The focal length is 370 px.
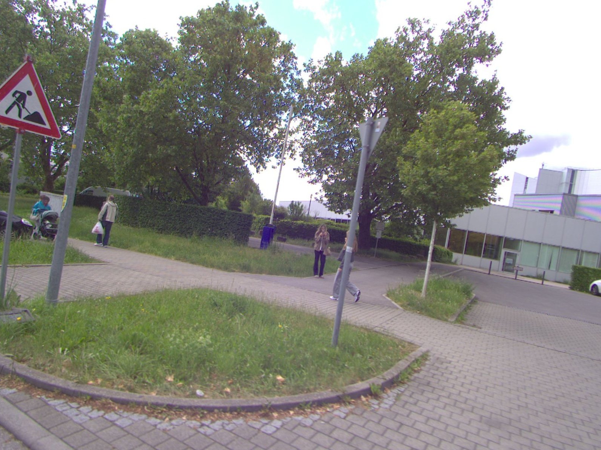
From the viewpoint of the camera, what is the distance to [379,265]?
721 inches

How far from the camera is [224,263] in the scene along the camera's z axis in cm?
1187

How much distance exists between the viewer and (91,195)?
36266 mm

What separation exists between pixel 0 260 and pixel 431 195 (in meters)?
10.0

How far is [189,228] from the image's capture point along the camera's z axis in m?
18.2

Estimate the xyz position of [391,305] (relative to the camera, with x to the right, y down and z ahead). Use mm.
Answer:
(2150, 1836, 8732)

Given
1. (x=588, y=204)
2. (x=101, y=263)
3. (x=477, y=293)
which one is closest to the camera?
(x=101, y=263)

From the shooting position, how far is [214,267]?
37.3ft

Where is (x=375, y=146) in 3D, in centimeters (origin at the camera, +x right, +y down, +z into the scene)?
(92, -93, 463)

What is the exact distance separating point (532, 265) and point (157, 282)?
119ft

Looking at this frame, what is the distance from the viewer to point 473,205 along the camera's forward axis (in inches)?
396

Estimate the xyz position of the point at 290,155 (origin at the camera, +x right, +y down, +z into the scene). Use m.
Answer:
(-0.76, -5.00, 27.89)

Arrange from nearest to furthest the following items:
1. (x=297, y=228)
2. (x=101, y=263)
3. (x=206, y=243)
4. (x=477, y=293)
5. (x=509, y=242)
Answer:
(x=101, y=263) → (x=477, y=293) → (x=206, y=243) → (x=297, y=228) → (x=509, y=242)

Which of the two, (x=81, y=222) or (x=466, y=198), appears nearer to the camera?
(x=466, y=198)

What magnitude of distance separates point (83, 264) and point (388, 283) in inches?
362

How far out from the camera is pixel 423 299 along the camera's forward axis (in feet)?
31.7

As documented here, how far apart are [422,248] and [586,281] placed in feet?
34.5

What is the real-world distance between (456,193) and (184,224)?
12861 mm

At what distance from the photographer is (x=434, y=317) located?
8.24 meters

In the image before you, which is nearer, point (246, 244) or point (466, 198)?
point (466, 198)

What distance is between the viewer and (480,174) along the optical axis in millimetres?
9879

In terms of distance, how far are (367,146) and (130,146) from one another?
17.6 m

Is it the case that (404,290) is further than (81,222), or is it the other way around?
(81,222)
